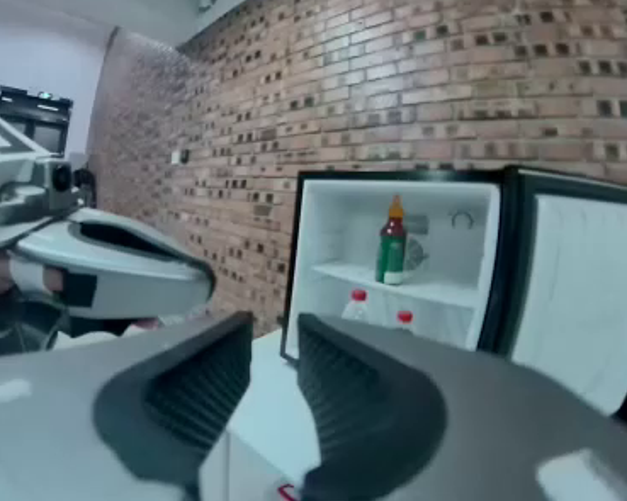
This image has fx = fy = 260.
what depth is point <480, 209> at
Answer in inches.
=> 21.2 in
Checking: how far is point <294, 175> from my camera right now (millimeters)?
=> 1048 mm
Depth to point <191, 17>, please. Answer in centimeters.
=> 137.9 cm
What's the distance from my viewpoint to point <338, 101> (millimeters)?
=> 892 mm
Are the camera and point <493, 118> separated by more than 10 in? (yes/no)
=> yes
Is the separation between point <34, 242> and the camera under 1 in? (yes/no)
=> no
